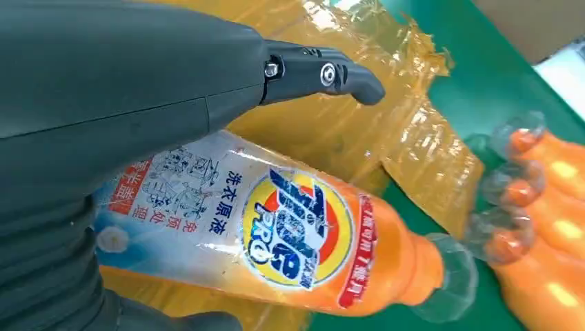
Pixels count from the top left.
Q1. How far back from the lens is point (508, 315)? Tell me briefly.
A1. Measured from the camera, point (508, 315) is 8.4 inches away.

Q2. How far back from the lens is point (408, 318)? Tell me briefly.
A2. Measured from the camera, point (408, 318) is 7.5 inches away.

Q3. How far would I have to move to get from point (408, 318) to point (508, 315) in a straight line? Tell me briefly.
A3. The real-world distance between point (408, 318) and point (508, 315) is approximately 3.4 inches.

